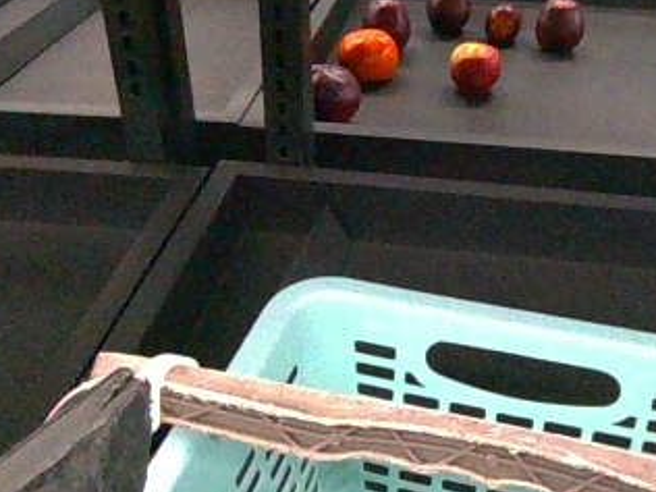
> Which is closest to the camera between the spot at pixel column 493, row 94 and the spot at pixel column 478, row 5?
spot at pixel column 493, row 94
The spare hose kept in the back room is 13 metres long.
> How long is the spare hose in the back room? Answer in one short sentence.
The spare hose is 13 metres long.
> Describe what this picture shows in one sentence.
A light turquoise plastic basket with slots and a handle hole sits in front of dark shelving, where several round purple, orange and red fruits rest on an upper shelf.
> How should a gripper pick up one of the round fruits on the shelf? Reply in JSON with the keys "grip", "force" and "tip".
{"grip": "close around both sides of the fruit", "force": "gentle", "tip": "avoid bumping the fruits next to it so they don't roll"}
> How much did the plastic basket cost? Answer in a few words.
Can't tell from the photo.
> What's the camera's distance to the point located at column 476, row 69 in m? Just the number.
1.151
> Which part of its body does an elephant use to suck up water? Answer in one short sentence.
An elephant sucks up water with its trunk.
